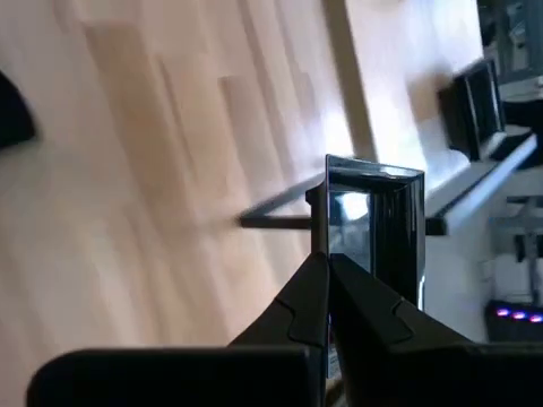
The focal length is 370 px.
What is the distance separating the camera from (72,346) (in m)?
0.238

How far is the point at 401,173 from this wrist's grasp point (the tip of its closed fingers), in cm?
4.9

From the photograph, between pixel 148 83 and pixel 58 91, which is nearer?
pixel 58 91

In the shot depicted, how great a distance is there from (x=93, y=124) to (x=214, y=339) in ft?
0.617

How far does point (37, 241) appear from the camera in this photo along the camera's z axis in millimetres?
225

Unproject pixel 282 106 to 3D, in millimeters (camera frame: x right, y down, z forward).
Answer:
(11, -94, 357)

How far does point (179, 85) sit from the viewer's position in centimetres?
28.5

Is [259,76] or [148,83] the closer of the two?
[148,83]

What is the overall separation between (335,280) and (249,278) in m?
0.252

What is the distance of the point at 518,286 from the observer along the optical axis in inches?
107.15

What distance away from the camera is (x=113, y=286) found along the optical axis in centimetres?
25.4

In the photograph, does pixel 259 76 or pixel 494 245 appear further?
pixel 494 245

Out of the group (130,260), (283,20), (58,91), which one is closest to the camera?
(58,91)

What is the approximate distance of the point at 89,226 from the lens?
0.244 meters

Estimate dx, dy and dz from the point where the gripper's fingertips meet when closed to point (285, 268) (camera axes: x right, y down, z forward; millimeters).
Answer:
(-3, 45, 251)

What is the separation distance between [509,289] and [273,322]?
3359 millimetres

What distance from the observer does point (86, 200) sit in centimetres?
24.2

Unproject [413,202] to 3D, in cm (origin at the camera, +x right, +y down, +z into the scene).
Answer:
(5.4, 0.0, 13.5)

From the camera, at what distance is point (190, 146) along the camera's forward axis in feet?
0.960

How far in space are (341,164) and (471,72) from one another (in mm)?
190

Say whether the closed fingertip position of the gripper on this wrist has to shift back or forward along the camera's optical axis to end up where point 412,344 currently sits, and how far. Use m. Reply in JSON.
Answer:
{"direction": "back", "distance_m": 0.053}

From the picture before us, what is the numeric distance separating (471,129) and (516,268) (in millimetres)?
3107

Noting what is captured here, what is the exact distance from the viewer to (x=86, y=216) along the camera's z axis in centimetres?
24.2

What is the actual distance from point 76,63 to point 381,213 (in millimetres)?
215

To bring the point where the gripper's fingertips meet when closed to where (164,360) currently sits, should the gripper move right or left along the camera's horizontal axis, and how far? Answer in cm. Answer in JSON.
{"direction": "left", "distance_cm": 2.8}

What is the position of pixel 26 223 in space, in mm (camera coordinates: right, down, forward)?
(-142, 12, 221)

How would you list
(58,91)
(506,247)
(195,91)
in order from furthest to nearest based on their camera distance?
1. (506,247)
2. (195,91)
3. (58,91)
